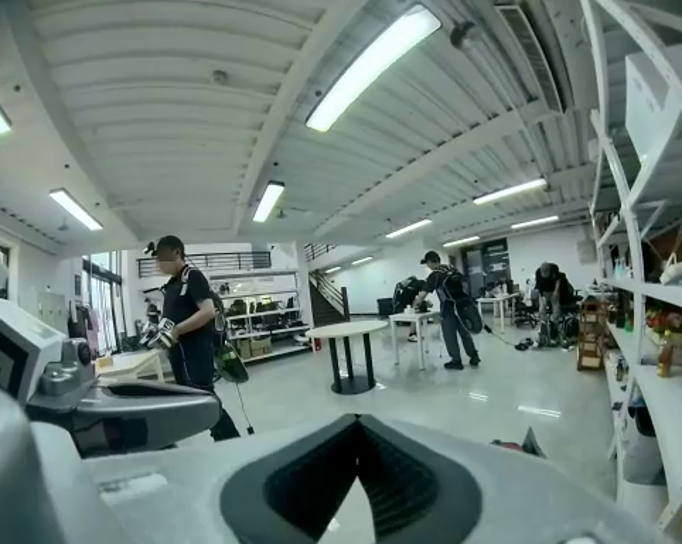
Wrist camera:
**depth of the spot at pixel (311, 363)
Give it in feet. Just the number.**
11.5

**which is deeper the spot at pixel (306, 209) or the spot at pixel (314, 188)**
spot at pixel (306, 209)

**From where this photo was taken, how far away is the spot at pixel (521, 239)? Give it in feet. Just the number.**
14.6

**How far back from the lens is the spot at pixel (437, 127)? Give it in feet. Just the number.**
7.1

